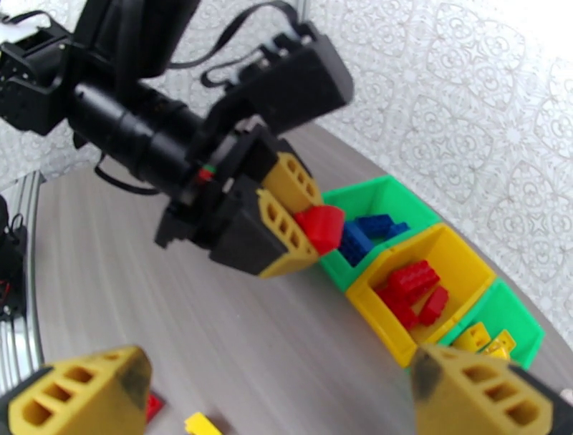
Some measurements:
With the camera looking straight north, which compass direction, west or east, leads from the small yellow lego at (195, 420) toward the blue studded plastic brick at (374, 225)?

East.

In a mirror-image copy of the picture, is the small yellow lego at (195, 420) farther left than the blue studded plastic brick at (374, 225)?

No.

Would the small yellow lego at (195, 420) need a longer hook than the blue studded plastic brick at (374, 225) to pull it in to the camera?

No.

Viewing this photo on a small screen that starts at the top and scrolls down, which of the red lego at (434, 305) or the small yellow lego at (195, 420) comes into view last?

The small yellow lego.

